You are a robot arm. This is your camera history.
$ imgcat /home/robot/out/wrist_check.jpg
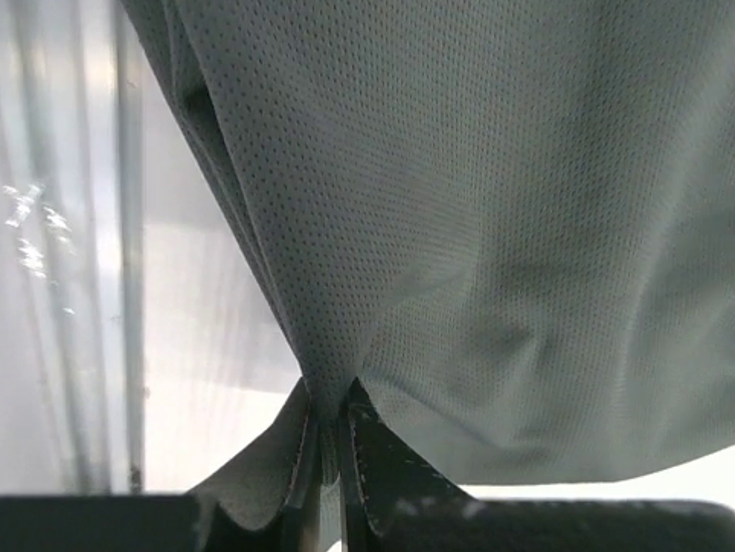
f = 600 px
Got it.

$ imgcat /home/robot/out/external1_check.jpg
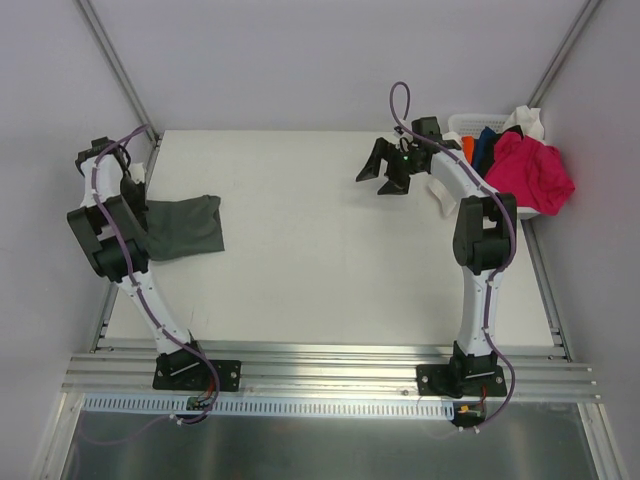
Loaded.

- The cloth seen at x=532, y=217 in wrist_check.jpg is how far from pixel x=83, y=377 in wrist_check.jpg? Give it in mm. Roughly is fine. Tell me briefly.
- ~194 mm
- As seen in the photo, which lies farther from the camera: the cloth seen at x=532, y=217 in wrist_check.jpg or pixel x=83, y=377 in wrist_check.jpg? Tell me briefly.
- pixel x=83, y=377 in wrist_check.jpg
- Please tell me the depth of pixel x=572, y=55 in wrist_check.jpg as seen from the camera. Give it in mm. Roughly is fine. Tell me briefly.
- Around 149 mm.
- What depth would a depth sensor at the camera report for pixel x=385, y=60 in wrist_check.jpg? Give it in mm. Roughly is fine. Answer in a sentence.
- It's 118 mm away.
